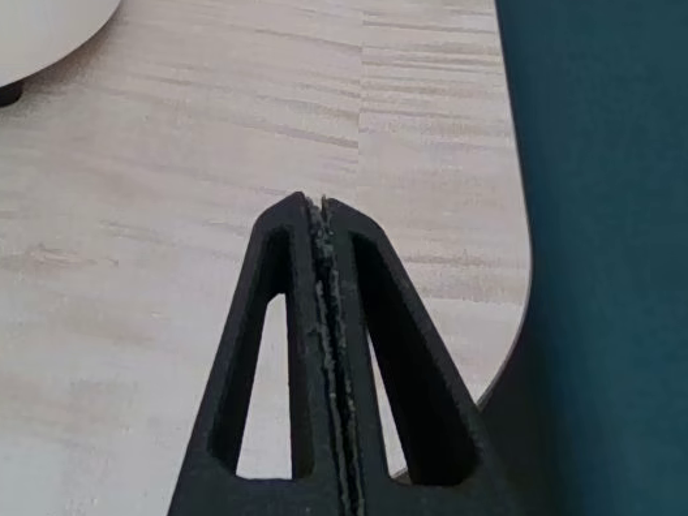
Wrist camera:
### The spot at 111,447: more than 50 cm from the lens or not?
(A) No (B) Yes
(A) No

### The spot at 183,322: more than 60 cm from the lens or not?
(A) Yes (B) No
(B) No

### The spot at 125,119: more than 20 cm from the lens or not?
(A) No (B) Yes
(B) Yes

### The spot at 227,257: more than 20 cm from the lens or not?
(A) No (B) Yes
(B) Yes

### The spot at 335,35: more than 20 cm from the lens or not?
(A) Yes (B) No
(A) Yes

